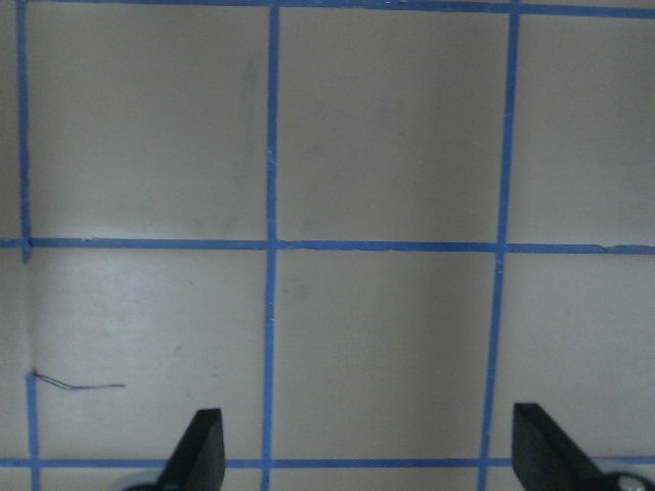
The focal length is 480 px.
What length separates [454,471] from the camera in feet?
1.719

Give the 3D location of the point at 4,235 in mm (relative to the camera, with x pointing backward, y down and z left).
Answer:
(-478, -10, 328)

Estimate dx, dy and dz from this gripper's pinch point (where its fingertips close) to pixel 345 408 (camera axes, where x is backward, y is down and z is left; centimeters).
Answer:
(-35.1, 11.8, -0.5)

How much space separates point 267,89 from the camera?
472mm

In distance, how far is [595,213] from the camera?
497 millimetres

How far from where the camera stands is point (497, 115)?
48.2 cm

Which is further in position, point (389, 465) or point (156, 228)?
point (389, 465)

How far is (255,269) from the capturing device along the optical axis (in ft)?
1.612

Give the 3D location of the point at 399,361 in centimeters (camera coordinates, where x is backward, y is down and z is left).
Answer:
(-50.8, 12.4, -7.5)

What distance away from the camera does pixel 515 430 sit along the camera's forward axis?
0.469ft

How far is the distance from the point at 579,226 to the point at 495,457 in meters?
0.267

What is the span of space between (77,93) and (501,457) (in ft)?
1.919

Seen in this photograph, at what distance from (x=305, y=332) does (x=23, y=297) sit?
292 mm

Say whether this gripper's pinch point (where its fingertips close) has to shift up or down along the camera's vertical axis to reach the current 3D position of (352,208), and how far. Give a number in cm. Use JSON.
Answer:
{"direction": "up", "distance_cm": 9.6}

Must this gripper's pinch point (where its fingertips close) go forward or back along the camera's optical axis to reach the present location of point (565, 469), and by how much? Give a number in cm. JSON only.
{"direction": "back", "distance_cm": 4.8}

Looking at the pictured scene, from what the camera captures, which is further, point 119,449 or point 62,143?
point 119,449

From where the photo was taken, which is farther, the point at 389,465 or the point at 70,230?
the point at 389,465

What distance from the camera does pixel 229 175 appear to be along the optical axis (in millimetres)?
480

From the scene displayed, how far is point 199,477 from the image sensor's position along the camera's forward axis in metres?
0.119

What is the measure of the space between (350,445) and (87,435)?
11.06 inches

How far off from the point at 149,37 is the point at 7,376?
0.378 meters

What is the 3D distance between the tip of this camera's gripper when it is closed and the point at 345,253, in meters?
0.336

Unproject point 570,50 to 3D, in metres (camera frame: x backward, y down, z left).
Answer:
(-0.478, -0.197, -0.243)

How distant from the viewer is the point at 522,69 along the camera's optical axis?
0.478 meters

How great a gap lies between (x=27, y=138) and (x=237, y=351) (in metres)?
0.299
